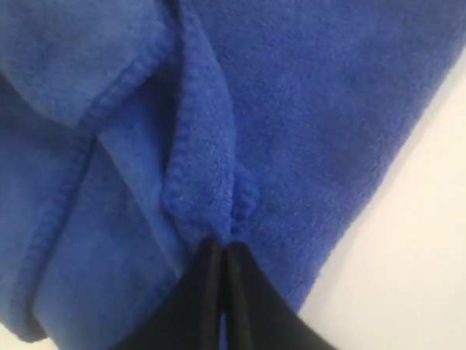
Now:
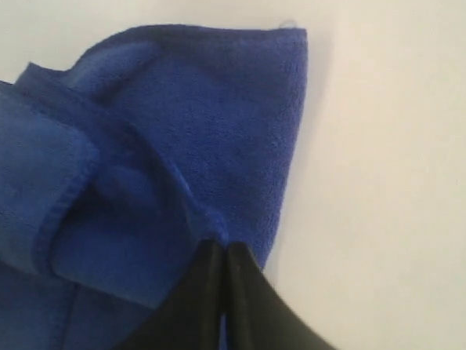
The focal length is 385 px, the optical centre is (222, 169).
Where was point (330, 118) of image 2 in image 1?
out of view
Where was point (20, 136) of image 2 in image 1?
out of view
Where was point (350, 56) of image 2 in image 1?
out of view
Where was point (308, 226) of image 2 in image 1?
[415, 200]
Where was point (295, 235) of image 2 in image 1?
[394, 207]
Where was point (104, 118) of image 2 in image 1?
out of view
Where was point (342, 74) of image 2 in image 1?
out of view
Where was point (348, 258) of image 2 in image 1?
[454, 252]
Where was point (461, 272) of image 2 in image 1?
out of view
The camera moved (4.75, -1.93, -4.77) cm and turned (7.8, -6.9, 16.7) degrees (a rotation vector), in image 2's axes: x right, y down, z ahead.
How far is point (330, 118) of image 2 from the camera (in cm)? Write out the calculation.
Match in image 1: out of view, so can't triangulate
Depth by eye ≈ 17.3 cm
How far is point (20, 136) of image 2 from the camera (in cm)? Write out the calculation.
Match in image 1: out of view, so can't triangulate
Depth by eye ≈ 18.5 cm
